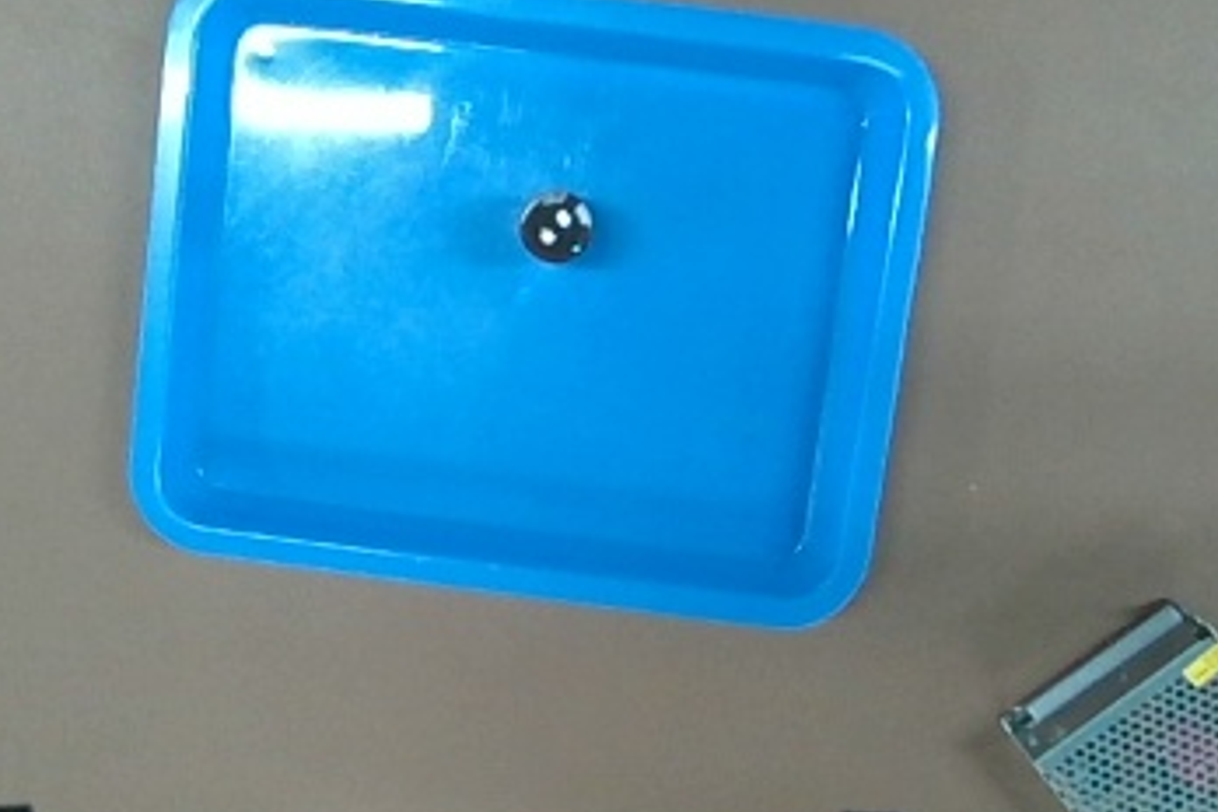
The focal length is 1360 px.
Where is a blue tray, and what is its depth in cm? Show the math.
Position in the image: (204, 400)
Endpoints: (150, 245), (907, 339)
Apparent size = sqrt((907 - 150)^2 + (339 - 245)^2) = 763 px
Real size: about 33.7 cm
Distance from the camera = focal length * real size / apparent size = 1360 * 33.7 / 763 = 60.1 cm
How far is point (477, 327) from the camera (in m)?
0.62
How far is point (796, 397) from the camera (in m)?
0.63
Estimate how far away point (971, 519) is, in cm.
63.4
